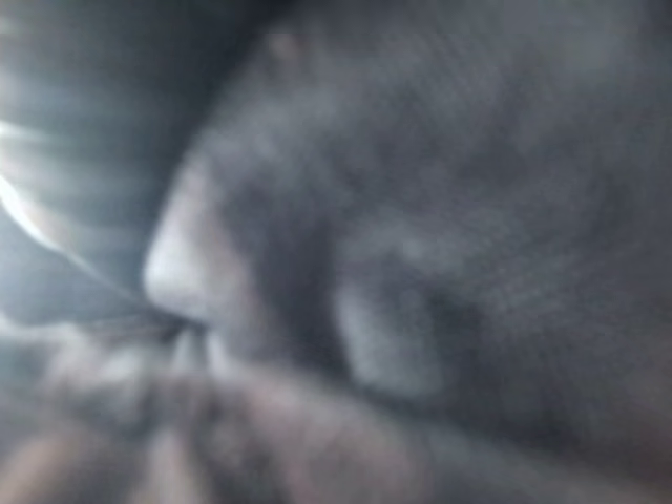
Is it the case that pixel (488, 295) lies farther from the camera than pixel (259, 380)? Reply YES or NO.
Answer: NO
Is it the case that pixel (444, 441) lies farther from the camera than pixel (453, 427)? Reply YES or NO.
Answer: YES
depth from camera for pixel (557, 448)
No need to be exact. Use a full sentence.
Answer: The photo places pixel (557, 448) at a depth of 6 centimetres.
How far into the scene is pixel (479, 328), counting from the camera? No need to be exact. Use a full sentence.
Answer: Along the camera's viewing axis, pixel (479, 328) is 5 centimetres out.
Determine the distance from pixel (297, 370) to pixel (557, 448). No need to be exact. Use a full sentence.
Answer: The segment joining pixel (297, 370) and pixel (557, 448) has a length of 5 centimetres.
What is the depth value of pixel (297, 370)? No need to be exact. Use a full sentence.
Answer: From the viewpoint of this photo, pixel (297, 370) is 7 centimetres away.
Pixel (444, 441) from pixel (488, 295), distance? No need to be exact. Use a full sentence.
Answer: Between pixel (444, 441) and pixel (488, 295), the distance is 4 centimetres.
